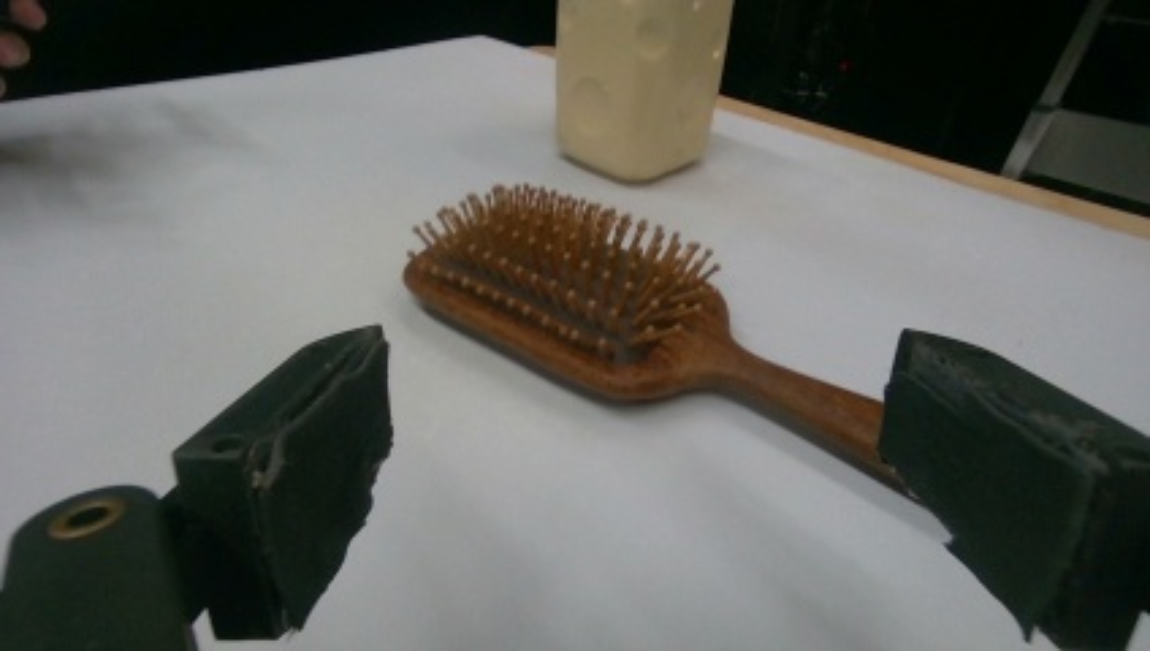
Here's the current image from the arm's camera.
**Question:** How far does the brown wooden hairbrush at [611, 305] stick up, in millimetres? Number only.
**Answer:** 34

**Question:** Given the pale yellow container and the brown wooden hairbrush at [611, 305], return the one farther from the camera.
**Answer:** pale yellow container

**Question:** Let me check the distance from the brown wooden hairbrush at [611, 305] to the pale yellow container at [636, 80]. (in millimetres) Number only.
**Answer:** 166

